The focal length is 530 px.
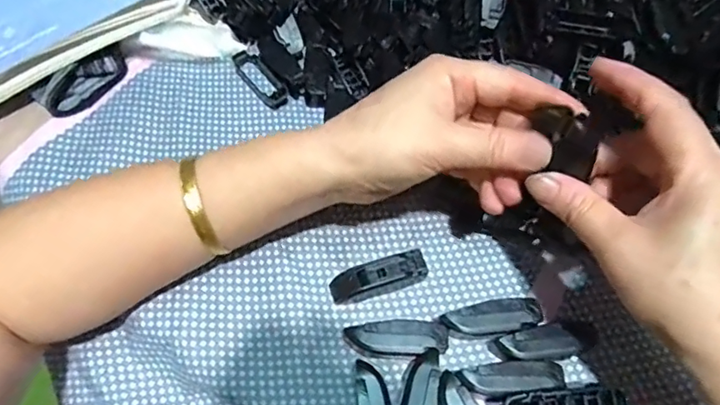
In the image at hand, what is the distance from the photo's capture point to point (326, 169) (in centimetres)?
25.7

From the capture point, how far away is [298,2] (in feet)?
1.238

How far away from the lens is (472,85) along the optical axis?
10.10 inches

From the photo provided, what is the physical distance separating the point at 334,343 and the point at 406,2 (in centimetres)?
23.3

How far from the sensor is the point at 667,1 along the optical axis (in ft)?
1.125

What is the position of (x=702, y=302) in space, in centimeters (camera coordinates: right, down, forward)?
(12.9, 3.7, 19.9)

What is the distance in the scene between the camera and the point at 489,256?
321 millimetres

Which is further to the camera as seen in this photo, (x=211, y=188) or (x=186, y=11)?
(x=186, y=11)

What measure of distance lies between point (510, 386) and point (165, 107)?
11.19 inches

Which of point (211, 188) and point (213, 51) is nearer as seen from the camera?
point (211, 188)

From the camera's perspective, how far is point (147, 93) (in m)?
0.372

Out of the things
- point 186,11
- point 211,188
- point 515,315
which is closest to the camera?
point 211,188

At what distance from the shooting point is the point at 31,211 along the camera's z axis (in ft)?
0.882

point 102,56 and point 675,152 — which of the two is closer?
point 675,152

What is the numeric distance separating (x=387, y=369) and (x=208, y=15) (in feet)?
0.918

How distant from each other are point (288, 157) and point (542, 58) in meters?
0.187

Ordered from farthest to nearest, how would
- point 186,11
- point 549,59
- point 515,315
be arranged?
point 186,11, point 549,59, point 515,315

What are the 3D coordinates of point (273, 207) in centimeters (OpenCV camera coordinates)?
(-4.3, 0.2, 26.6)

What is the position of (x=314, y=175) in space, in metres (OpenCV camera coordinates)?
(-0.022, -0.013, 0.258)

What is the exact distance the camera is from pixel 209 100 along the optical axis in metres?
0.375

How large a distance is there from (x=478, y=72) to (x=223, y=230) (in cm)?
14.9

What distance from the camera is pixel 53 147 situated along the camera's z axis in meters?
0.353

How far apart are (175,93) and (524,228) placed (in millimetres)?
255
